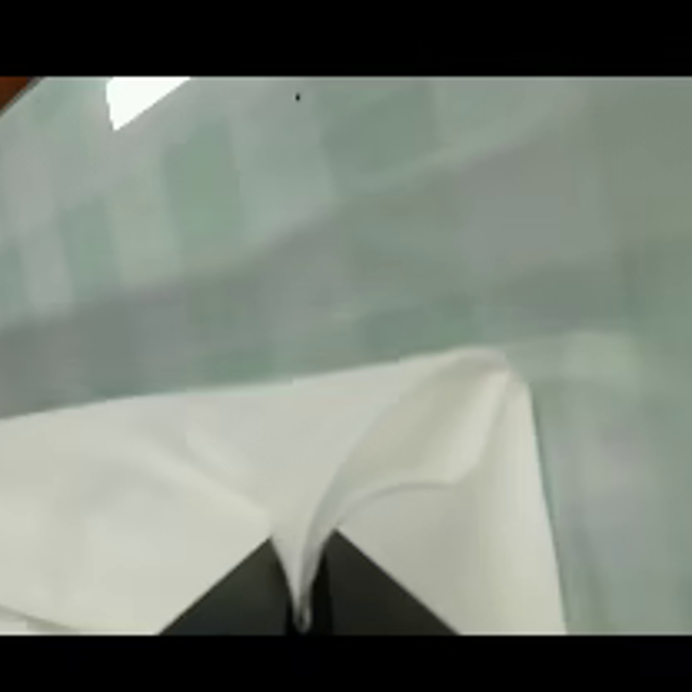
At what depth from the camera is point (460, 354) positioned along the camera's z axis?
220mm

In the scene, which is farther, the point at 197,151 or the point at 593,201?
the point at 197,151

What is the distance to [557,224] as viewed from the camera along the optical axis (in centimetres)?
20.0

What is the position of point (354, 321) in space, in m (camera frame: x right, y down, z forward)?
(0.003, -0.008, 0.246)

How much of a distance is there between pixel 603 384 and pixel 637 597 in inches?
2.14

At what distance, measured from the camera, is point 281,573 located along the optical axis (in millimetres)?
154

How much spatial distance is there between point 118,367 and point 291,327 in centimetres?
10.9

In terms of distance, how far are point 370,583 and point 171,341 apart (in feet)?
0.596

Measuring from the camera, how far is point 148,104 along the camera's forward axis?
0.994 ft

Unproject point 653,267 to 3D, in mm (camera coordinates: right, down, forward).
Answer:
(72, -18, 186)

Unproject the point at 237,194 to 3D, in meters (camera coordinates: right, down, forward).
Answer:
(-0.039, -0.054, 0.274)

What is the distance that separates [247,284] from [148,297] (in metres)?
0.061

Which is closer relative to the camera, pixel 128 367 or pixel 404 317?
pixel 404 317

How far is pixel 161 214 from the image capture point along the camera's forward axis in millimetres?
304

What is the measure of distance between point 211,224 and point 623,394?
16.1cm

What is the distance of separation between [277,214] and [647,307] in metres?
0.126

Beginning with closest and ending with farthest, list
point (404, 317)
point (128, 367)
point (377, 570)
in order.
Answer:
1. point (377, 570)
2. point (404, 317)
3. point (128, 367)

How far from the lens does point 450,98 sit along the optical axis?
0.708 feet

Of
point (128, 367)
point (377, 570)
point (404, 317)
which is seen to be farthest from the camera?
point (128, 367)

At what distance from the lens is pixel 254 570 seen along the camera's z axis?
15.4 cm

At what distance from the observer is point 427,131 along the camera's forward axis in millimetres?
221

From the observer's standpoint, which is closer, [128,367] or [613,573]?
[613,573]

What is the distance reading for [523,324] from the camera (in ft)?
0.683
